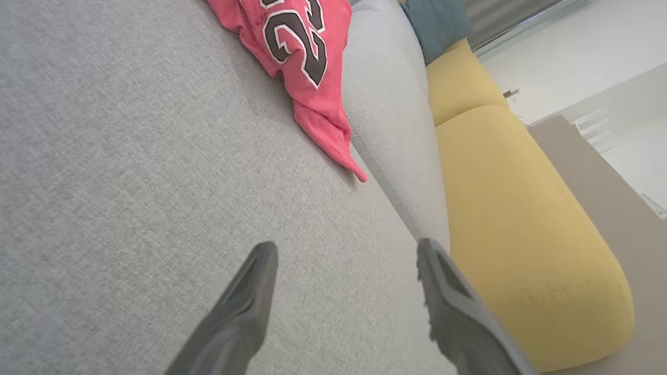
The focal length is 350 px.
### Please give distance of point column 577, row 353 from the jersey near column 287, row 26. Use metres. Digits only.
0.912

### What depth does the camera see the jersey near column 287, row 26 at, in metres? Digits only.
0.281

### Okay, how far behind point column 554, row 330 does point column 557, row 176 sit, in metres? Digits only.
0.308

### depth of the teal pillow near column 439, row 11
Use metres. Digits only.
2.546

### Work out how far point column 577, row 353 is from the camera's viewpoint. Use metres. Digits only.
0.748

